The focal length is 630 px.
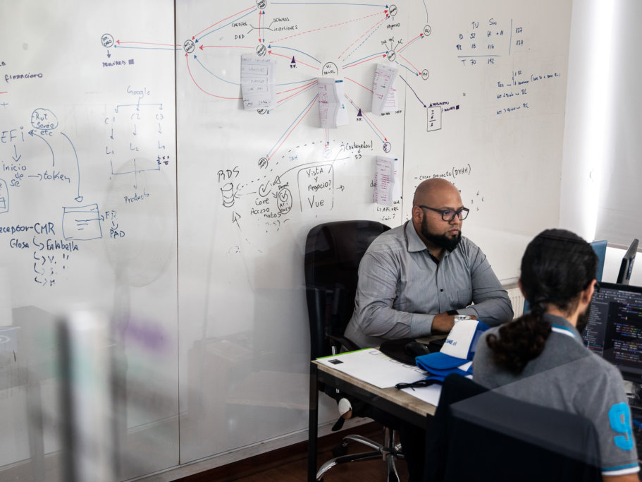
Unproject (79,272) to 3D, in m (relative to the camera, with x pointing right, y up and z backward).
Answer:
(-0.88, -0.12, -2.32)

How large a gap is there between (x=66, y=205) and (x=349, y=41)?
1.50 m

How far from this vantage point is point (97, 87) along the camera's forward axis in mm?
2293

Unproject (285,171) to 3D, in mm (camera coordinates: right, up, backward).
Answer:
(-159, 311, -2854)

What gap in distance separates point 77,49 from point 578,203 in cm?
194

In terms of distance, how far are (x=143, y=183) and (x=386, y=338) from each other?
3.72 feet

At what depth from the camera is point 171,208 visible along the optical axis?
2.52 m

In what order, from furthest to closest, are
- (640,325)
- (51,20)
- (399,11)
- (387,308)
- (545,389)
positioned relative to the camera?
1. (399,11)
2. (387,308)
3. (51,20)
4. (640,325)
5. (545,389)

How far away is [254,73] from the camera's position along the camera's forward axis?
2676mm

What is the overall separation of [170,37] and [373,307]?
1.32 m

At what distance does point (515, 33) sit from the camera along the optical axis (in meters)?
3.69

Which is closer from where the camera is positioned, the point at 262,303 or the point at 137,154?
the point at 137,154

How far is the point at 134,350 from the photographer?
97.7 inches

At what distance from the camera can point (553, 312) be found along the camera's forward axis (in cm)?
139

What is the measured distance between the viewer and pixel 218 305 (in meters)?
2.70

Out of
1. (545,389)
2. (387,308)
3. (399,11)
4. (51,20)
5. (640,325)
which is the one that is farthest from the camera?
(399,11)

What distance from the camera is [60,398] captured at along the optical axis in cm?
232

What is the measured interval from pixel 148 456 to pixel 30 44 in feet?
5.29

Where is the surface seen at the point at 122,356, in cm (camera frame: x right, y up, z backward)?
(-77, -45, -246)

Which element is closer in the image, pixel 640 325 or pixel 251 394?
pixel 640 325

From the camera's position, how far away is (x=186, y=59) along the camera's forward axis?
2.49 m

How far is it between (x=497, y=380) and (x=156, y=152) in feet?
5.31
